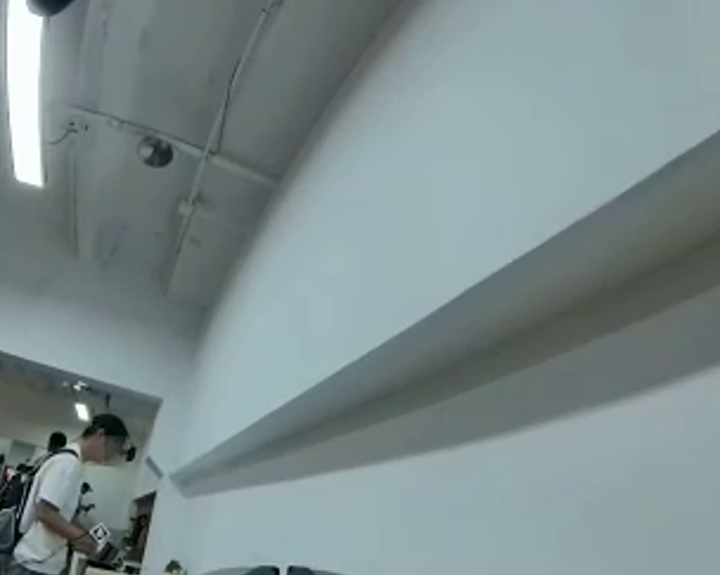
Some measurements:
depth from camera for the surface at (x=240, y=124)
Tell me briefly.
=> Approximately 187 centimeters.
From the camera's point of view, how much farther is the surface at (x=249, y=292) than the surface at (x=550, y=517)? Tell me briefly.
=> The surface at (x=249, y=292) is farther by 133 centimeters.
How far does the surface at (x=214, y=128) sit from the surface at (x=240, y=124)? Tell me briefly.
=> Roughly 15 centimeters.
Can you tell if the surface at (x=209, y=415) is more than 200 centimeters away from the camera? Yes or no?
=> no
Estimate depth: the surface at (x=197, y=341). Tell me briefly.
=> The depth is 292 centimeters.
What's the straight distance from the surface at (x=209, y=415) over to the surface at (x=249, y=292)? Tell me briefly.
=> 64 centimeters or so.
